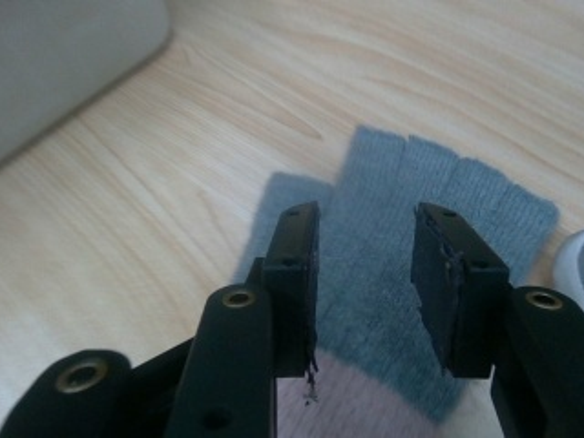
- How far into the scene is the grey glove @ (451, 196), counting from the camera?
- 0.159 meters.
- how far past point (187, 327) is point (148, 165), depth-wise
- 0.039 meters.
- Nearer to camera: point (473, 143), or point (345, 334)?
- Point (345, 334).
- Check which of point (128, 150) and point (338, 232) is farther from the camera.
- Point (128, 150).
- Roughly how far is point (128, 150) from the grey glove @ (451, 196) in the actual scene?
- 0.152 meters.
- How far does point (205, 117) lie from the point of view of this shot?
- 0.205 meters.
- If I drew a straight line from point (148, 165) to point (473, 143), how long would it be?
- 0.155 meters.
